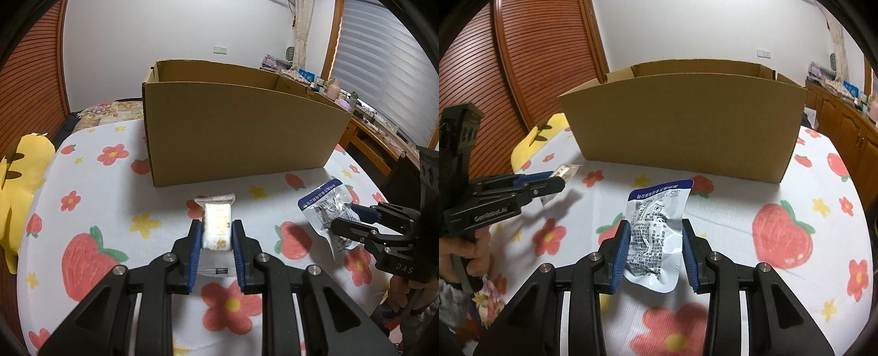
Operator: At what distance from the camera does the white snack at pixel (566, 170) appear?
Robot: 179 mm
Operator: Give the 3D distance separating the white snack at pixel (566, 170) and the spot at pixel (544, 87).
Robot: 848 mm
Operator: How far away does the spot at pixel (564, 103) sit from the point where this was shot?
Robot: 198 mm
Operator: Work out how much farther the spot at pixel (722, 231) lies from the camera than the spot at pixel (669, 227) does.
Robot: 38 mm
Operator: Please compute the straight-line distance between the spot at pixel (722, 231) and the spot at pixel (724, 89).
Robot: 130 mm
